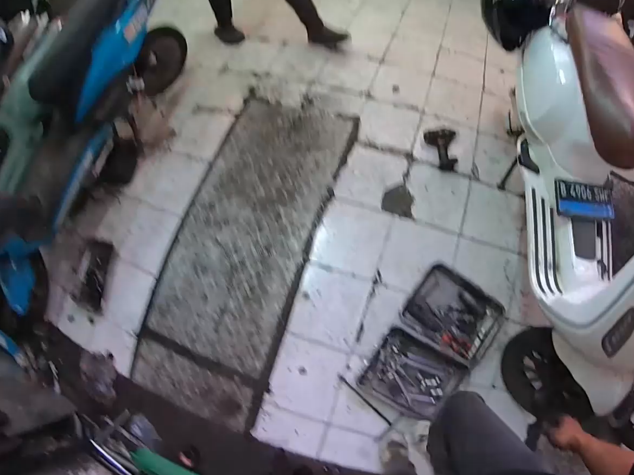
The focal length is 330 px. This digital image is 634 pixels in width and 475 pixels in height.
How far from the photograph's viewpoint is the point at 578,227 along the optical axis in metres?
0.862

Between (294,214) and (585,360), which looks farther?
(294,214)

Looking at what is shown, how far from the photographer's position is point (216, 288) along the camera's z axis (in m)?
1.332

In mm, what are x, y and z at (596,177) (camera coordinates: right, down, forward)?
(1012, -223, 886)

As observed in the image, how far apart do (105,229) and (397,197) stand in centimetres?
141.3

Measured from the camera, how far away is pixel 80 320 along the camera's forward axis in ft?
4.234

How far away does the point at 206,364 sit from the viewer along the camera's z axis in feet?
4.045

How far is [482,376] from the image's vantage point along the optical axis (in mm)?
1104

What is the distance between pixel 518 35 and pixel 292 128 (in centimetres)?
108.1

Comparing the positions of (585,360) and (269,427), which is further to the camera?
(269,427)

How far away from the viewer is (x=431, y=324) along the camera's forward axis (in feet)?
3.921

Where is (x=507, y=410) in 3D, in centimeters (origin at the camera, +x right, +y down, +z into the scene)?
(75.1, 72.0, 106.0)

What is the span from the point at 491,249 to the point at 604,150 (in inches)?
27.33

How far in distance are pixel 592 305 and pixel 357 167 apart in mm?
1107

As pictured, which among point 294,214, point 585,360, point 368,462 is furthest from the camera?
point 294,214

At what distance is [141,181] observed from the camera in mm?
1481

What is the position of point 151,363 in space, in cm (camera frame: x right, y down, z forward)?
(-73.2, 53.8, 124.5)

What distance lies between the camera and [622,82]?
60.0 cm

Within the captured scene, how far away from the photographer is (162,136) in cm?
151.7

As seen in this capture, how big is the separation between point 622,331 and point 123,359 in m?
1.757

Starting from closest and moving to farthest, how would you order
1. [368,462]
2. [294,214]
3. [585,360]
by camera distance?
[585,360] < [368,462] < [294,214]

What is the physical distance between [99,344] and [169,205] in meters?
0.747

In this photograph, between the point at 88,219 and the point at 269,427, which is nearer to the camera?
the point at 269,427
